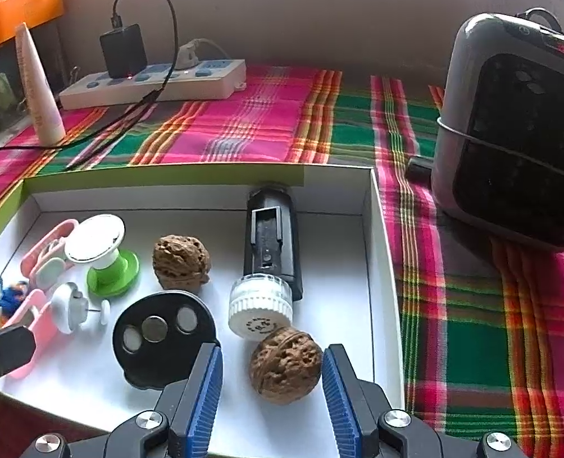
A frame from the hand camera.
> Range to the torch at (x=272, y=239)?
16.5 cm
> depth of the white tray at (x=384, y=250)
14.5 cm
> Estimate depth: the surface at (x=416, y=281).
17.3 cm
